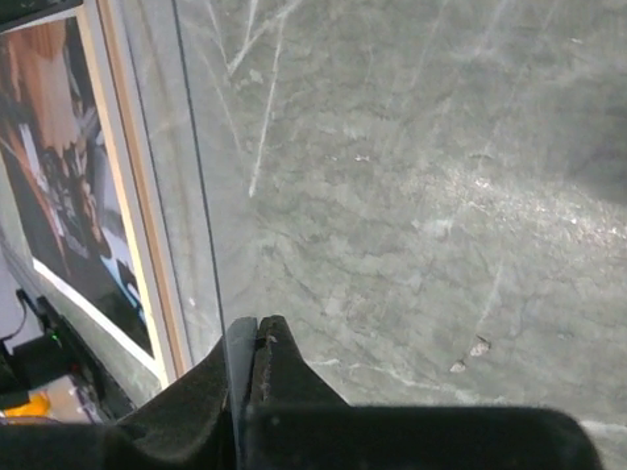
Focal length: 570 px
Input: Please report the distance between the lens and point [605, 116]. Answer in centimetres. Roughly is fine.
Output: It's 15 cm away.
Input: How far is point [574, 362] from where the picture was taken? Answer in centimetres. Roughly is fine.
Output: Around 17 cm.
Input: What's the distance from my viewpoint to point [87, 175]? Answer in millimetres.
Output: Around 452 mm.
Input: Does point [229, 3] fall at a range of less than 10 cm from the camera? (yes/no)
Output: No.
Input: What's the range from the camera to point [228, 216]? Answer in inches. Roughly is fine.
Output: Roughly 12 in from the viewpoint.
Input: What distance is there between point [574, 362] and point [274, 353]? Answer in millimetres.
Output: 108 mm
